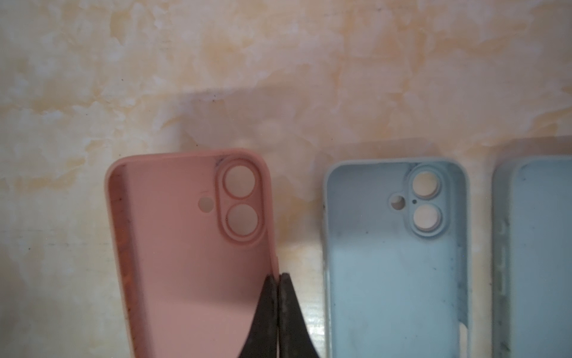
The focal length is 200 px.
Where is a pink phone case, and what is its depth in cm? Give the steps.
Location: (193, 270)
Endpoints: (117, 262), (274, 248)
Apparent size = √((274 − 117)² + (262 − 248)²) = 158 px
Real size ≈ 7.5 cm
Distance from the camera = focal length × real size / apparent size = 200 × 7.5 / 158 = 9.5 cm
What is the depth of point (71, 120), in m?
0.136
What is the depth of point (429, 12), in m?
0.113
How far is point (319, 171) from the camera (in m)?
0.121
